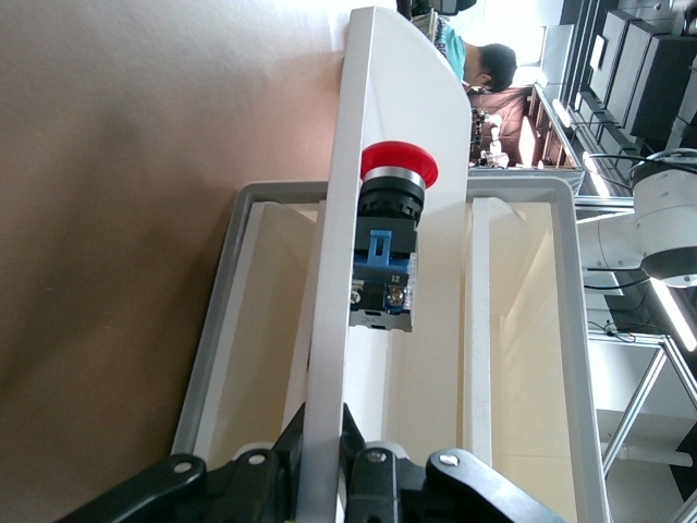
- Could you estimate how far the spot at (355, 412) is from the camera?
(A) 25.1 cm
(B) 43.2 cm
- (A)
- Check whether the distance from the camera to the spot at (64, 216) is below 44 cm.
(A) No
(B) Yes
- (B)
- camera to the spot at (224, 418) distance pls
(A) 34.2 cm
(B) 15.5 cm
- (A)
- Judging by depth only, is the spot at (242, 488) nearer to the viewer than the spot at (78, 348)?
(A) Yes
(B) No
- (A)
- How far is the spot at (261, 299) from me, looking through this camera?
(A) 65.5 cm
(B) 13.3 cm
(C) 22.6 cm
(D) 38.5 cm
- (D)
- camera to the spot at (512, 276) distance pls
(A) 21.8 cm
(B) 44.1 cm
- (B)
